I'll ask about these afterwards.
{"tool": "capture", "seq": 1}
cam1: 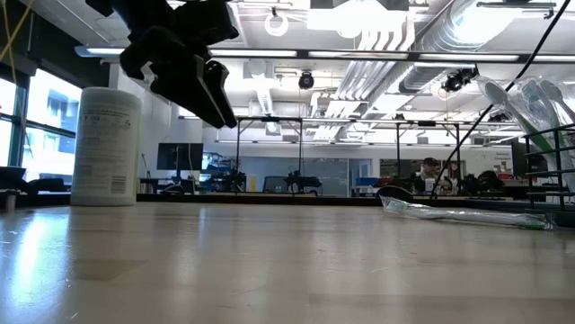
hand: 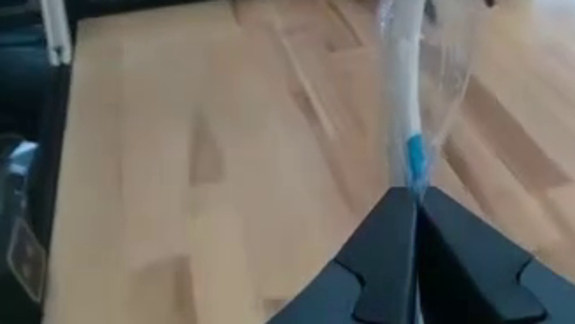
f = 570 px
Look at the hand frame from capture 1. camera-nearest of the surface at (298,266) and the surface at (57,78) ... The surface at (298,266)
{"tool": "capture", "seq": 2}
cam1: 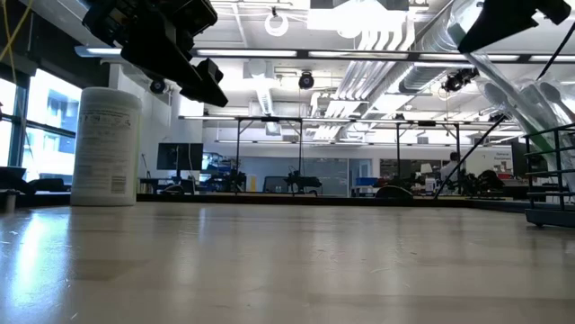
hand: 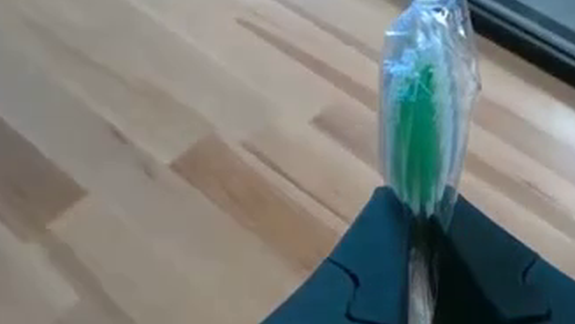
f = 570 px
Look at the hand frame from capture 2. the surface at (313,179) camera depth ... 15.1in
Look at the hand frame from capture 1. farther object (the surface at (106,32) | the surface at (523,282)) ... The surface at (106,32)
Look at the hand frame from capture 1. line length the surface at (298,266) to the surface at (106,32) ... 17.0in
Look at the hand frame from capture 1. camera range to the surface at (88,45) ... 26.8in
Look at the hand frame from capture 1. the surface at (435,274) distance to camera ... 3.3in
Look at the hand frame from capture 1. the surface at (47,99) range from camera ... 23.9in
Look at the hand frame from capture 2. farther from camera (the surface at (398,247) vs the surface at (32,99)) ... The surface at (32,99)
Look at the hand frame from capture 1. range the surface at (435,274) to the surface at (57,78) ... 24.1in
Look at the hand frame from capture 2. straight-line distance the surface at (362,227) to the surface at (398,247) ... 0.3in
